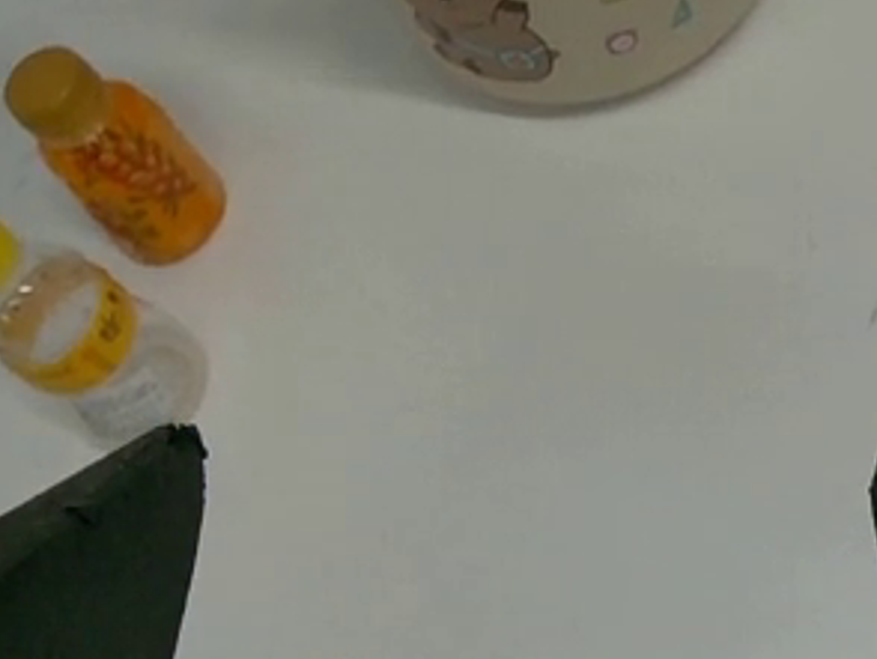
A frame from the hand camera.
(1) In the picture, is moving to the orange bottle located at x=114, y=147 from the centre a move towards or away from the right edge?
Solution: away from
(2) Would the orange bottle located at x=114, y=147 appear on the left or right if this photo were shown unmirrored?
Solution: left
